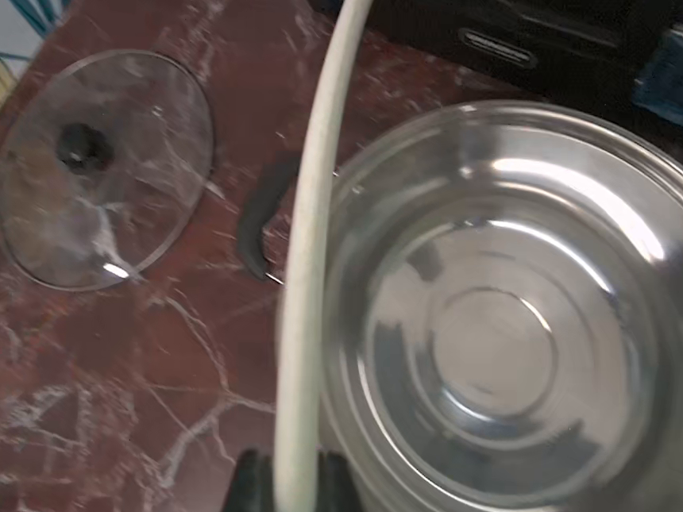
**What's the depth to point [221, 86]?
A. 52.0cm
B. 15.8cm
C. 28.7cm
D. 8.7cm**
A

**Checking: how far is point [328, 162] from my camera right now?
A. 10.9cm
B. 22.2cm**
A

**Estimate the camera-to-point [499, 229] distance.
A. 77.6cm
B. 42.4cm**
B

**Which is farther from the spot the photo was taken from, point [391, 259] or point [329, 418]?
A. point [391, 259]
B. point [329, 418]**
A

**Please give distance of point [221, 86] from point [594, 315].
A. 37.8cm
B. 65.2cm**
A

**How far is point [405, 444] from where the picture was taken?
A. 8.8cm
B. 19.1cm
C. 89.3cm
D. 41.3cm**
D

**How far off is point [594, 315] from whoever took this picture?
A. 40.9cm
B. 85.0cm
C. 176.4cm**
A

